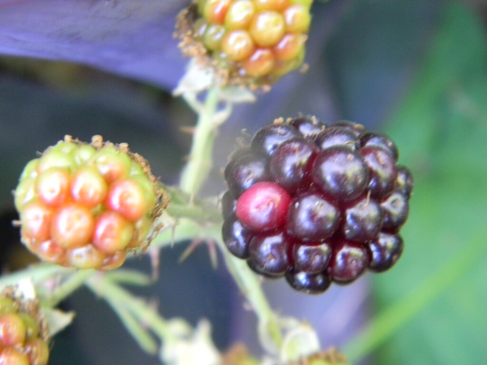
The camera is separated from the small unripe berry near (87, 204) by 0.066 meters.
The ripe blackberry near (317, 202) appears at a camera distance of 0.067 meters.
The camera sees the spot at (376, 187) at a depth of 0.071 meters.
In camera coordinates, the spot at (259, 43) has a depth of 0.083 meters.
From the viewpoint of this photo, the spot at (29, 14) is 0.072 meters away.
